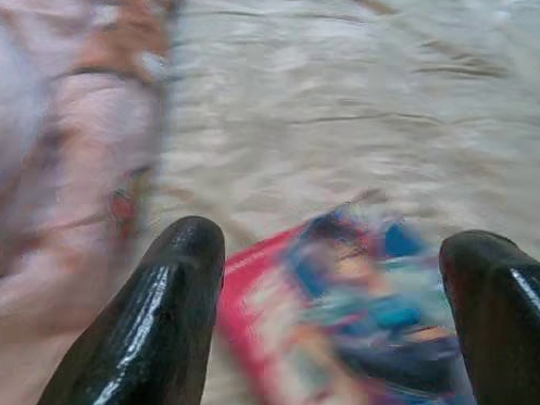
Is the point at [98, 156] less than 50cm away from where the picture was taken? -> Yep
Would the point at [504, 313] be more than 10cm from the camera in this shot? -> Nope
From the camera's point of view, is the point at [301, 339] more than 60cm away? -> Nope
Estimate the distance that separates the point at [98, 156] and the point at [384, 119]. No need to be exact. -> I'd say 25cm.
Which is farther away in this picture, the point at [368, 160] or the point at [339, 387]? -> I think the point at [368, 160].
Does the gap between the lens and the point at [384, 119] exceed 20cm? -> Yep
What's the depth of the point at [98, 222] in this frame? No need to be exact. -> Somewhere near 27cm.
